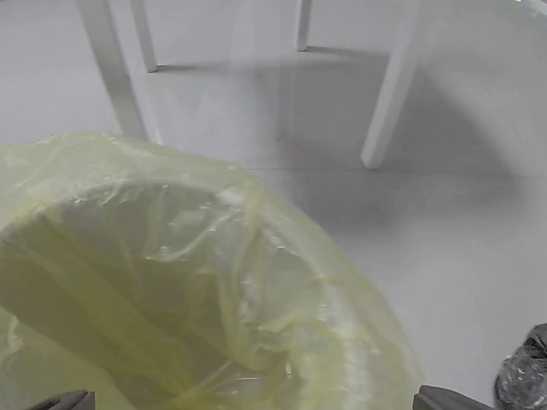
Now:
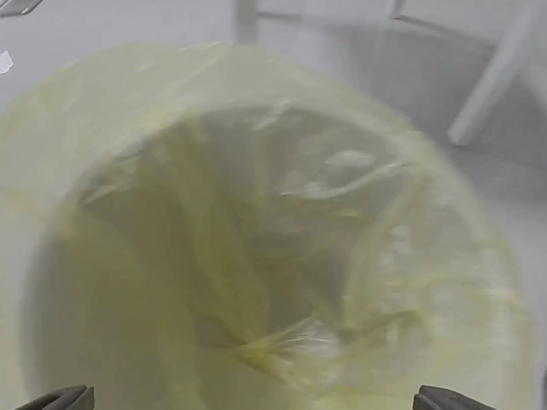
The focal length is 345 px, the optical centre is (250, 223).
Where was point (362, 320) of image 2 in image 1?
[257, 363]
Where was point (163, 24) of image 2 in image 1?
[80, 91]
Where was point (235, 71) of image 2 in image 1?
[79, 154]
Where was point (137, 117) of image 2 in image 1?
[0, 210]
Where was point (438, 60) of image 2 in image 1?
[347, 84]
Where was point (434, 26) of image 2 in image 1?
[342, 52]
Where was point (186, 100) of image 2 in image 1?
[38, 188]
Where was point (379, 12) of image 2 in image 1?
[285, 47]
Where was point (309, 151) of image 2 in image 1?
[154, 218]
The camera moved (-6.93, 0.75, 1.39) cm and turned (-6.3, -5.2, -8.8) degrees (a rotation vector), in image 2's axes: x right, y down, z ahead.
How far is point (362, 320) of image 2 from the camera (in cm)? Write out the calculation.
Match in image 1: (257, 363)
Lens distortion: too large to triangulate
Depth ≈ 22.9 cm
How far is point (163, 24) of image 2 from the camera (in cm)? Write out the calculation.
Match in image 1: (80, 91)
Lens distortion: too large to triangulate
Depth ≈ 63.9 cm
